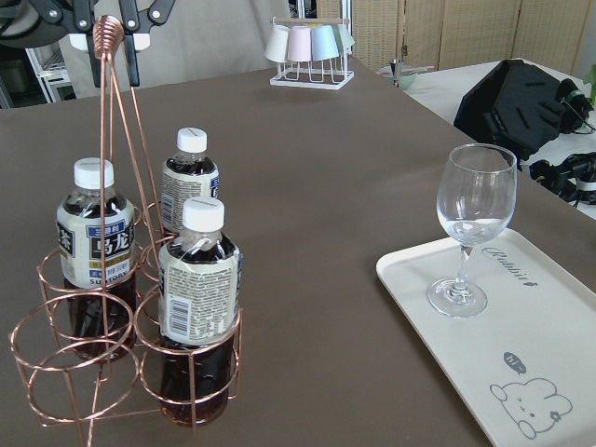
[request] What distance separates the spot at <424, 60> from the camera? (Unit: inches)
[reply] 83.3 in
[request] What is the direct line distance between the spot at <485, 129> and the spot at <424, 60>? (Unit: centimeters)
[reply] 136.7 cm
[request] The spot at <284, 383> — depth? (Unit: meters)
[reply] 0.466 m
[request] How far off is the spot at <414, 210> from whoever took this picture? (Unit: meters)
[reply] 0.708 m
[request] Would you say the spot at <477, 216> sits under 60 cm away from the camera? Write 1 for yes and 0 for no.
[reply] 1
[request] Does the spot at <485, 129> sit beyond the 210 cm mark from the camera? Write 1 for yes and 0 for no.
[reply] 0
